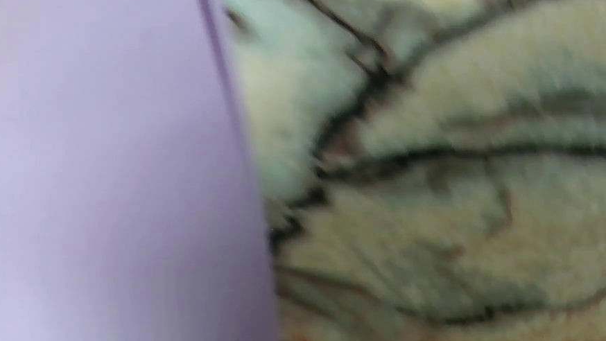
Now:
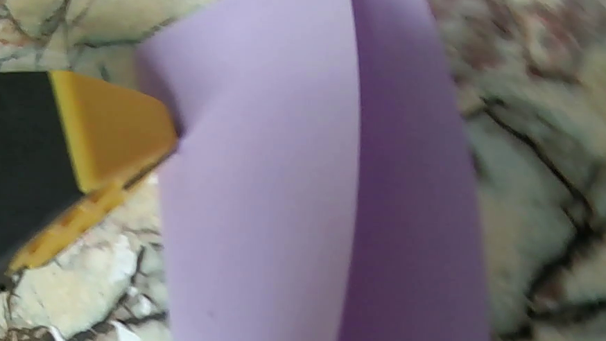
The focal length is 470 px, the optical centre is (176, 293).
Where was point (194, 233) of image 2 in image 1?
out of view
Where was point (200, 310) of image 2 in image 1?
out of view
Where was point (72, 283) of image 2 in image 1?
out of view
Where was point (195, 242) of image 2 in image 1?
out of view
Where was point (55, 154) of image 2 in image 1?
out of view
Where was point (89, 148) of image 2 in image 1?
out of view
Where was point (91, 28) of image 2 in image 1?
out of view
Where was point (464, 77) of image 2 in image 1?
out of view
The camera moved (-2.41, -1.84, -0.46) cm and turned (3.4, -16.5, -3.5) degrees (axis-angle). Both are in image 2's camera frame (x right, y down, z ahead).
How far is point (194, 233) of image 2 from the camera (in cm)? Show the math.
In image 1: out of view, so can't triangulate
Estimated depth: about 14.4 cm
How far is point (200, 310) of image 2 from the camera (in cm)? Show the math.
In image 1: out of view, so can't triangulate
Estimated depth: about 14.7 cm
